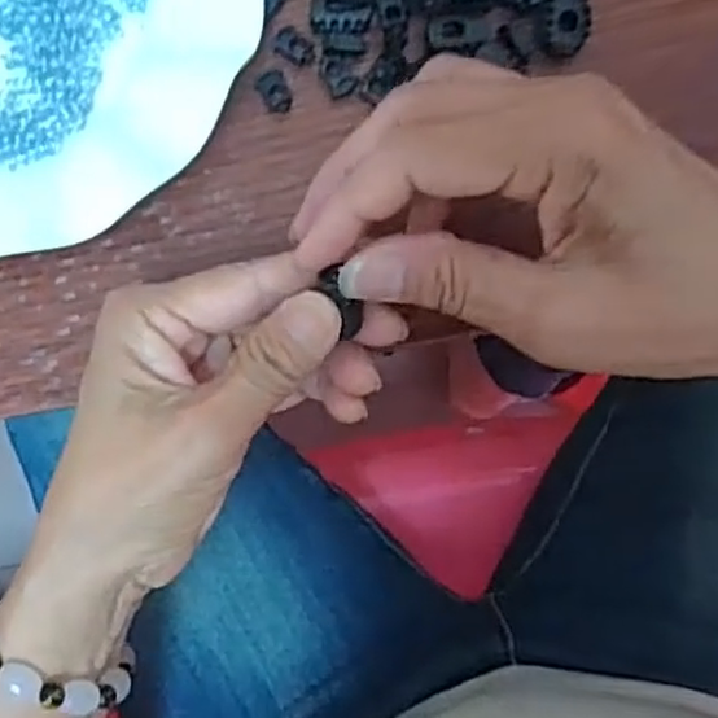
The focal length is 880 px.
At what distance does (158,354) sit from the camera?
259 millimetres

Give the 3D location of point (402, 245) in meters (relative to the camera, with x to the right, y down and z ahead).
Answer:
(0.011, -0.032, 0.250)

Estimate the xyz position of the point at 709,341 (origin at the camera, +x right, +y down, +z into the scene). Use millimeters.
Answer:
(85, -5, 239)

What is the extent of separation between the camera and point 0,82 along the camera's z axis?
0.302 m

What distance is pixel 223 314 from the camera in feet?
0.864

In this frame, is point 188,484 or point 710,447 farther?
point 710,447

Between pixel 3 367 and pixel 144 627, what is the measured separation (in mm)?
163

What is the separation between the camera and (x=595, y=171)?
8.85 inches

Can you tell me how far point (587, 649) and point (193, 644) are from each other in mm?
192

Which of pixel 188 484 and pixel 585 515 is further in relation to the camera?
pixel 585 515

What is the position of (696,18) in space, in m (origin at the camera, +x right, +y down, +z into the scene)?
(0.116, -0.121, 0.335)

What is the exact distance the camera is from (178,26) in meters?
0.307

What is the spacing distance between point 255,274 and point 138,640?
0.228 m

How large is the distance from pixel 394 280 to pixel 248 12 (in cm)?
12.0

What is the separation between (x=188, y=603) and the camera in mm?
415

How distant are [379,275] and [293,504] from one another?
231mm

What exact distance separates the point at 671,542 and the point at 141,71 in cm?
32.7

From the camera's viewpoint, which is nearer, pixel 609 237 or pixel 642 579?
pixel 609 237

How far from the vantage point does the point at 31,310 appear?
308 mm

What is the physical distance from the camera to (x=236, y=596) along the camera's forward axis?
424 millimetres

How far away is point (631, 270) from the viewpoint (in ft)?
0.764
